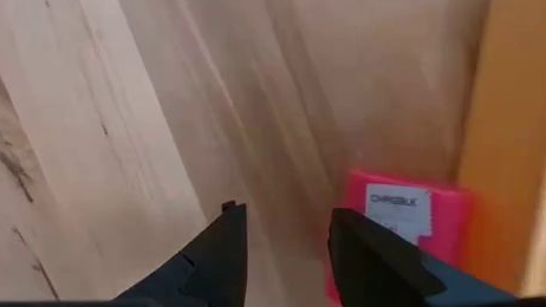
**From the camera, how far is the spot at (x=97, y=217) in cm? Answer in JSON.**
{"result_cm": 12.2}

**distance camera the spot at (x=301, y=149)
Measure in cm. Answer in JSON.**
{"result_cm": 13.0}

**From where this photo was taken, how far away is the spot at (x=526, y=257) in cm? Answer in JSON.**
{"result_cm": 9.2}

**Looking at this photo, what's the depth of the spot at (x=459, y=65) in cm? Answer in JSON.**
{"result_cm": 13.3}

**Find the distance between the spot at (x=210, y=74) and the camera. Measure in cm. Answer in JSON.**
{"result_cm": 12.3}

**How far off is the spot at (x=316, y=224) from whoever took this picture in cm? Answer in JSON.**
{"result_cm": 13.2}

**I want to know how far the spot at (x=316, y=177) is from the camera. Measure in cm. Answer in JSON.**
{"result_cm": 13.1}

